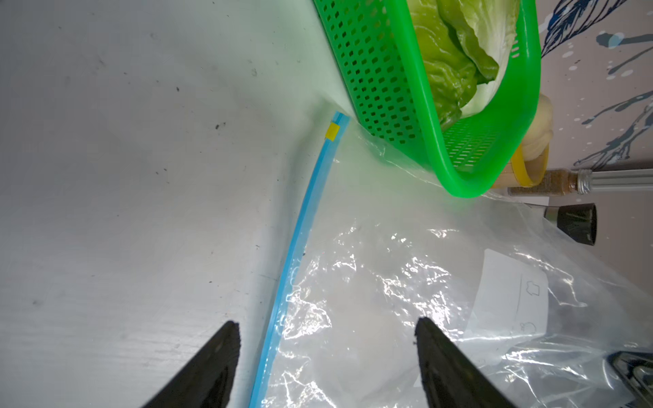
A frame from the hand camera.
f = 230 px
Q1. Tell me how much farther the gripper must advance to line up with the blue zipper strip at (300, 226). Reply in plain English.
A1. 4.1 in or so.

Q2. how much to nudge the hand left or right for the blue zipper strip at (300, 226)
Reply in plain English.
A2. From here, 0.9 in left.

